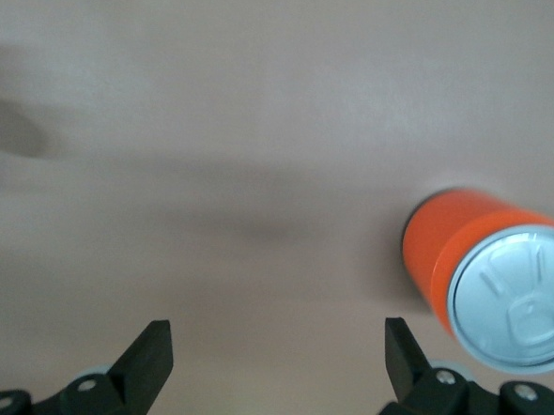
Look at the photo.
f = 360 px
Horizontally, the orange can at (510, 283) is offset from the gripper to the right.
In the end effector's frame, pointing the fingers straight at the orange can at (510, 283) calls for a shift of 23.2 cm to the right and 6.3 cm down.
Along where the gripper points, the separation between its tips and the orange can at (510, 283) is 21.0 cm.
